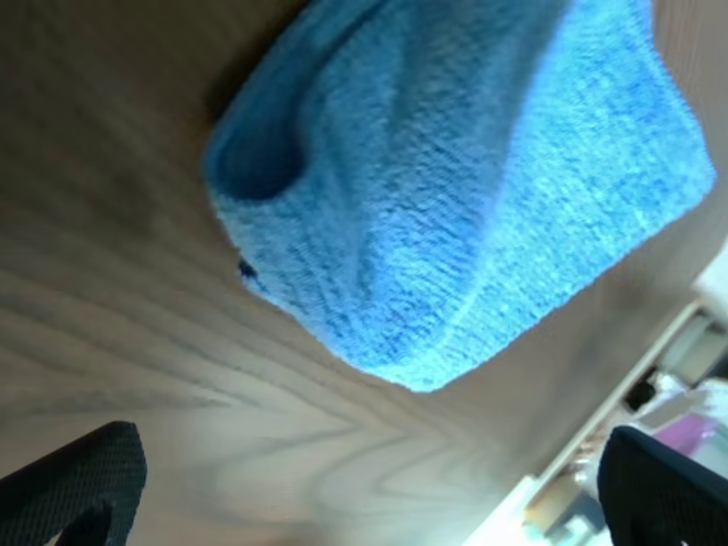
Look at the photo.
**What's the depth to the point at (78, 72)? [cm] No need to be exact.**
9 centimeters

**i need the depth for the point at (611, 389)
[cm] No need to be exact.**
107 centimeters

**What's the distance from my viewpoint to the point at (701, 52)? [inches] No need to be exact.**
11 inches

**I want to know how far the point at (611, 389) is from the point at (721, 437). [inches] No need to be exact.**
28 inches

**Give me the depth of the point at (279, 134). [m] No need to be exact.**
0.11 meters

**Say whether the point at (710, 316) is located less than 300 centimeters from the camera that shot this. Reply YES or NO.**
YES

